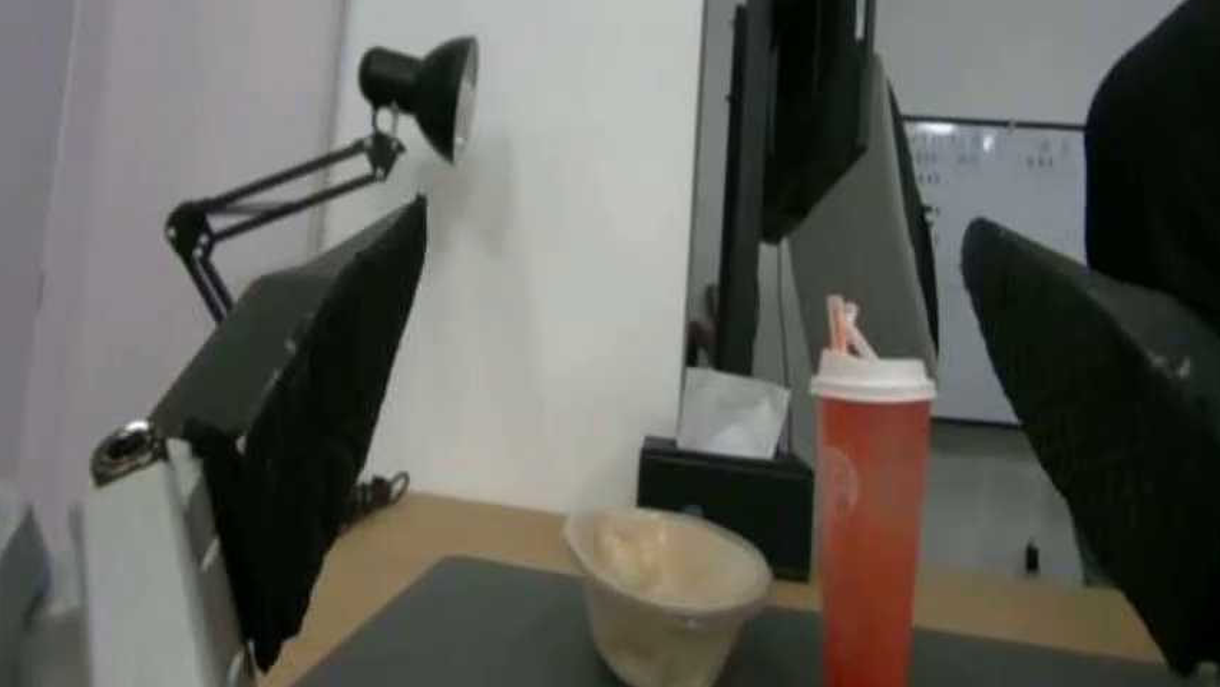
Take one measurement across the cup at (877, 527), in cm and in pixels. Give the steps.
Physical size ≈ 6.7 cm
Edges: (819, 522), (917, 532)
Apparent size = √((917 - 819)² + (532 - 522)²) = 99 px
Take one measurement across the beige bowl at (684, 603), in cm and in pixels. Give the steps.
Physical size ≈ 12.4 cm
Edges: (587, 603), (763, 603)
Apparent size = 763 - 587 = 176 px
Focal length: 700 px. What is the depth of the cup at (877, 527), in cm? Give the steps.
Distance = focal length · physical size / apparent size = 700 · 6.7 / 99 = 47.4 cm
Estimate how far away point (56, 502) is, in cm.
98.7
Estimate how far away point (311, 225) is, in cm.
100.0
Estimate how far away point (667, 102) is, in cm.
98.7
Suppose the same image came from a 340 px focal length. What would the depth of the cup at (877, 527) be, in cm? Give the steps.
Distance = focal length · physical size / apparent size = 340 · 6.7 / 99 = 23.0 cm
